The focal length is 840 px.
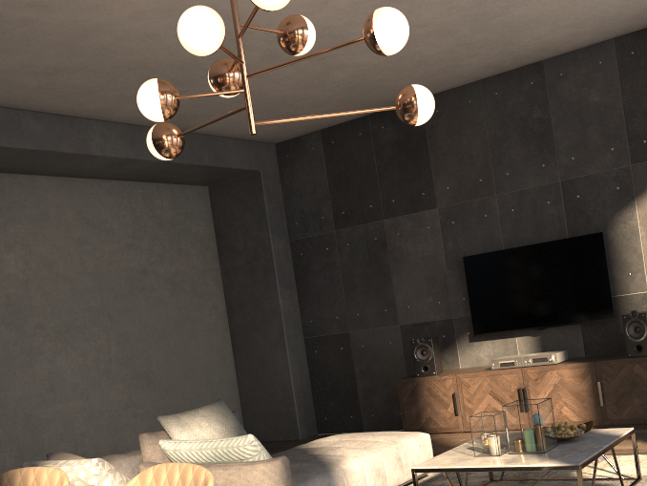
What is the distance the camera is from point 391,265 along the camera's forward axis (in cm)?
810

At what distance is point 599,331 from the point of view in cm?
693

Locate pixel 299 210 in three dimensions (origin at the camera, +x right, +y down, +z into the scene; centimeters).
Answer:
(-25, -33, 874)

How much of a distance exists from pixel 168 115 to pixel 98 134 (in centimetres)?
336

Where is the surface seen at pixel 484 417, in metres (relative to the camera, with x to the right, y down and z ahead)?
(0.86, 0.93, 4.42)

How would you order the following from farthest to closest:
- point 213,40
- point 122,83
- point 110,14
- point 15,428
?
1. point 15,428
2. point 122,83
3. point 110,14
4. point 213,40

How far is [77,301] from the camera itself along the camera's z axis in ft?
24.4

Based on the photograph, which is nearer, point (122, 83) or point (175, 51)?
point (175, 51)

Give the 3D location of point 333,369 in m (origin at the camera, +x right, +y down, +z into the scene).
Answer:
(0.10, 1.29, 8.51)

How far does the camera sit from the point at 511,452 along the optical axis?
4.37 meters

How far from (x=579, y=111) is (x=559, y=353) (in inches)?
78.6

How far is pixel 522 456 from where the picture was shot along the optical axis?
168 inches

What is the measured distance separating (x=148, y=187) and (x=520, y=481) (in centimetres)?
488

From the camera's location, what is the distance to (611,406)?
6355 millimetres

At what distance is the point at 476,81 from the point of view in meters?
7.59

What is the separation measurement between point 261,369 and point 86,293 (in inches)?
80.8

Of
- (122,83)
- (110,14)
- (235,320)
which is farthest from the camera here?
(235,320)

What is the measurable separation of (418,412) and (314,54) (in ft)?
14.2

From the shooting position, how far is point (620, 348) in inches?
269

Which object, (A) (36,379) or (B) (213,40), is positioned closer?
(B) (213,40)

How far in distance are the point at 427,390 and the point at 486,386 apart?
22.1 inches

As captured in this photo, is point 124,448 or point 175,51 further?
point 124,448

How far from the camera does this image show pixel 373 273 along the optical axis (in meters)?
8.22
